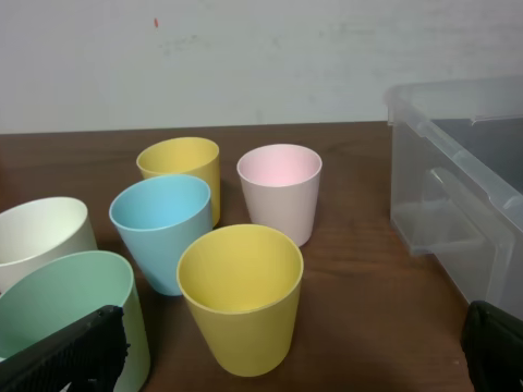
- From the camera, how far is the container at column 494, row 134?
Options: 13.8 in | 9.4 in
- 13.8 in
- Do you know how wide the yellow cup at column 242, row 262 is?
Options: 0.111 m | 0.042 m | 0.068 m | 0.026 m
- 0.068 m
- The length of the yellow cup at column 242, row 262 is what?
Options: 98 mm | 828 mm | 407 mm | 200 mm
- 98 mm
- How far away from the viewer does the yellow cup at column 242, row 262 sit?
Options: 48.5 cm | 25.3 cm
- 25.3 cm
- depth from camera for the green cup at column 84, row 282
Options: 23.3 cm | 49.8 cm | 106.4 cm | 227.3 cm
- 23.3 cm
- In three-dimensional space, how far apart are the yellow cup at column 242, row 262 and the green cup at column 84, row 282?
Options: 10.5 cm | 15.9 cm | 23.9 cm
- 10.5 cm
